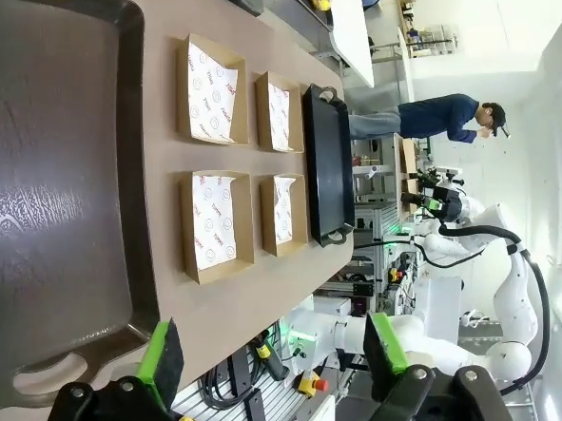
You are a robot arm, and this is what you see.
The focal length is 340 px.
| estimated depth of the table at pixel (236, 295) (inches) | 21.5 |
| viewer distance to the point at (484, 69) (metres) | 3.811 |
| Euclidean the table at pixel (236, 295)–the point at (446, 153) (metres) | 4.500 |
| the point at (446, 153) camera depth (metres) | 4.290 |
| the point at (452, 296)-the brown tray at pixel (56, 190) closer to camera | brown tray at pixel (56, 190) |
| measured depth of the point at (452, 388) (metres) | 0.088 |
